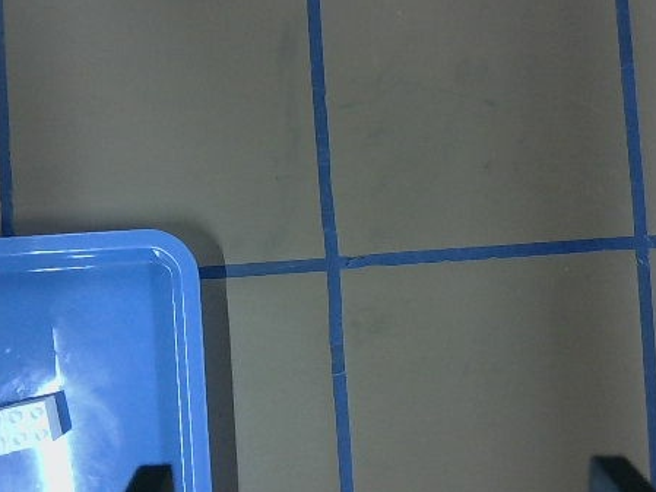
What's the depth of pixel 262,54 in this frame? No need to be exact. About 52 centimetres.
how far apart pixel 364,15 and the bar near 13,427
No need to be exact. I get 40 centimetres.
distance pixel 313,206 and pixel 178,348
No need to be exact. roughly 15 centimetres
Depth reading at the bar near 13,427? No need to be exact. I'd estimate 50 centimetres.
